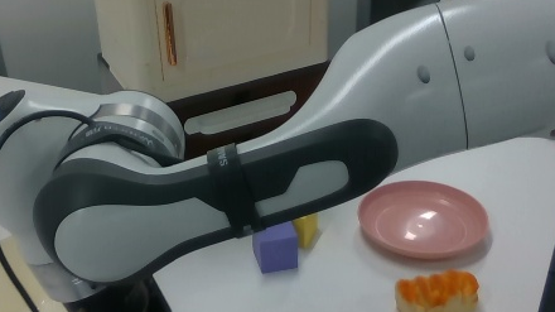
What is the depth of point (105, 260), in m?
0.533
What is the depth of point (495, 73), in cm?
51.0
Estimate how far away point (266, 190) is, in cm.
51.9
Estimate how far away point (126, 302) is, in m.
0.697
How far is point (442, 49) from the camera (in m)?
0.522
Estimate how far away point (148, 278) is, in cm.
78.8
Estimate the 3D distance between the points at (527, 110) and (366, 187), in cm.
11.9
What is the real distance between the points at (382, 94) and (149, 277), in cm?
35.9
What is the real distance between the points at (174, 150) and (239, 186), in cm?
10.3
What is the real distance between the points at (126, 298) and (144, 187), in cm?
20.6
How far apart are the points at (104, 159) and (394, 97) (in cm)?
20.4
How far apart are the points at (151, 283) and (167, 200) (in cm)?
28.9
